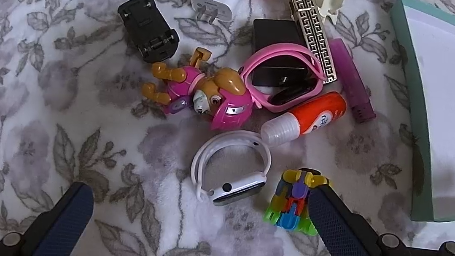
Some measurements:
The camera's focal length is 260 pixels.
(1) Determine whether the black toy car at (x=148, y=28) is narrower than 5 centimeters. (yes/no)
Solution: yes
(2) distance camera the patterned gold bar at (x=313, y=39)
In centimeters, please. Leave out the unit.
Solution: 19.1
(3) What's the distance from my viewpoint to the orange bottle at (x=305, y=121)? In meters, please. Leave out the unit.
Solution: 0.167
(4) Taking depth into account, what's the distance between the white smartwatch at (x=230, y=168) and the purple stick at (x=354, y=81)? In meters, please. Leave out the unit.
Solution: 0.130
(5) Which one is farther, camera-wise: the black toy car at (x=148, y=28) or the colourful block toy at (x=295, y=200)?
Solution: black toy car
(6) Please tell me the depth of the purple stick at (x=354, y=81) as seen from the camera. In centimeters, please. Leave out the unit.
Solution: 19.4
